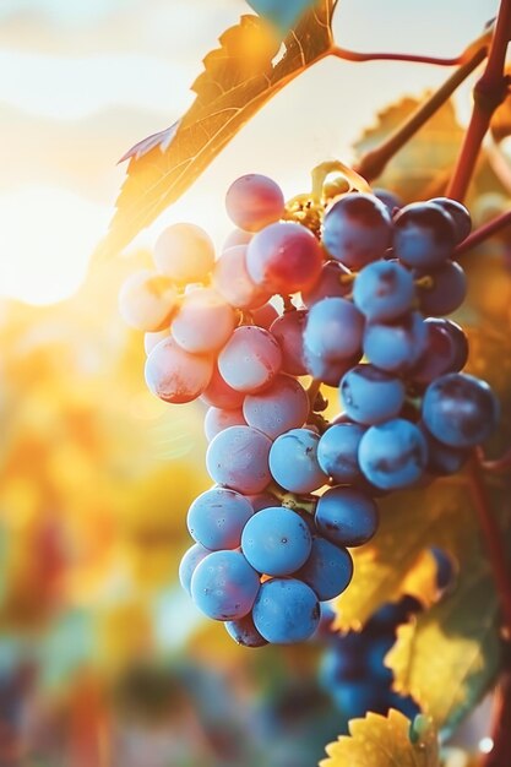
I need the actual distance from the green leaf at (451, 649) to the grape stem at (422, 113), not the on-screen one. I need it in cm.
Straight line: 17.6 centimeters.
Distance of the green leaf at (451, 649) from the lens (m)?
0.449 meters.
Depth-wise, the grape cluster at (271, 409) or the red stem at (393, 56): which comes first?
The grape cluster is the nearer one.
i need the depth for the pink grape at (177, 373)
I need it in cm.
It's 30.5 centimeters away.
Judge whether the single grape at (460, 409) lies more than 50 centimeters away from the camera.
no
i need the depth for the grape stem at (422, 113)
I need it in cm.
The depth is 37.7 centimeters.
